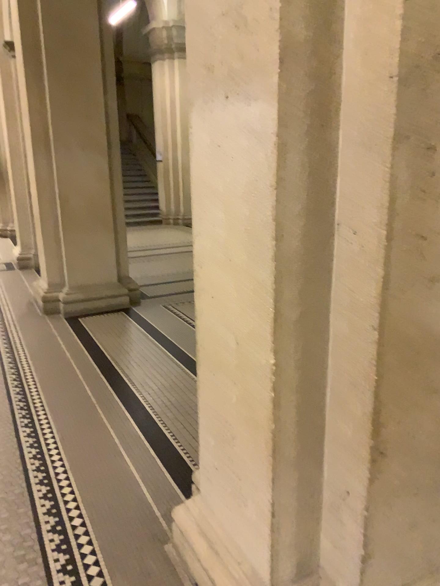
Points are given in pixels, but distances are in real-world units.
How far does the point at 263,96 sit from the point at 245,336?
651 mm

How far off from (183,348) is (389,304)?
318 cm

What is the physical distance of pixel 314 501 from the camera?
149cm

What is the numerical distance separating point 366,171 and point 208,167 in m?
0.52

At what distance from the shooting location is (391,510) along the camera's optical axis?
4.54 feet

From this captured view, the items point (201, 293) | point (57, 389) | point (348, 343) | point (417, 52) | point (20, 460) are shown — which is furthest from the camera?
point (57, 389)

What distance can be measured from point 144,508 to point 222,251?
1.43 metres

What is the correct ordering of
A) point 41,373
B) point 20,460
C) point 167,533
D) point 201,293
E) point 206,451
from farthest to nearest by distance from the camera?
point 41,373 > point 20,460 > point 167,533 > point 206,451 > point 201,293

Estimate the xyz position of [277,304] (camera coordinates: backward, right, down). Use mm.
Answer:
(-1277, 153, 47)

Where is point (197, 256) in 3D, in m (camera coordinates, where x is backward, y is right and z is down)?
(-1.68, -0.08, -0.10)

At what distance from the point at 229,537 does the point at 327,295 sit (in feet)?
3.14

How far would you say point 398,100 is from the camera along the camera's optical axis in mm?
1070

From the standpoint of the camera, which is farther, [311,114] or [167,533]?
[167,533]

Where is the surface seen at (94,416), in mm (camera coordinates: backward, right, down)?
(-3105, -797, 830)

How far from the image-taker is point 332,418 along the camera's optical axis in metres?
1.41

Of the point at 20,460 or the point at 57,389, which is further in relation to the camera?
the point at 57,389

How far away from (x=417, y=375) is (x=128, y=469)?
178 cm

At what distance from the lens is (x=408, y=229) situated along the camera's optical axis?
1.17 meters

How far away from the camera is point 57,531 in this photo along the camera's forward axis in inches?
84.2

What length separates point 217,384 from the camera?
1653mm

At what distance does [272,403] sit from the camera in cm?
135

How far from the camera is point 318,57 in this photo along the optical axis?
1.16 meters

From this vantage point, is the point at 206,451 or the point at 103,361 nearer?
the point at 206,451
